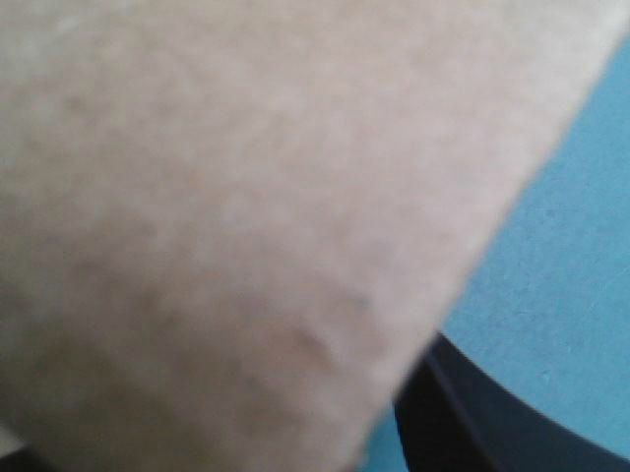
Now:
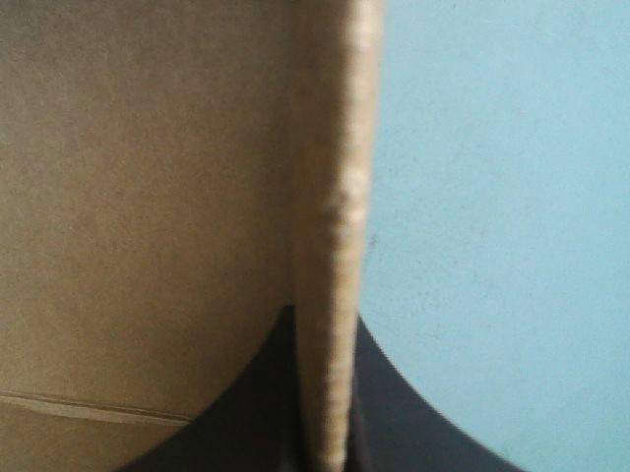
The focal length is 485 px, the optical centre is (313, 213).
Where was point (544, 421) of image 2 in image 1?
out of view
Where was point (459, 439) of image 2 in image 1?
on the gripper
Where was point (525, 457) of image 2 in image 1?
out of view
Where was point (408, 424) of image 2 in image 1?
on the gripper
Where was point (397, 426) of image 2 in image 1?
on the gripper
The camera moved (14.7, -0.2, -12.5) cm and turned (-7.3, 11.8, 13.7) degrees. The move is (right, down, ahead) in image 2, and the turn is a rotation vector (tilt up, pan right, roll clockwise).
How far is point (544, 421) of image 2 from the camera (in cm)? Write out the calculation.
In image 1: out of view, so can't triangulate
Depth ≈ 37.6 cm
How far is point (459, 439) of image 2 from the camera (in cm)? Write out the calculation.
In image 1: it moves with the camera, so can't triangulate
Depth ≈ 6.8 cm
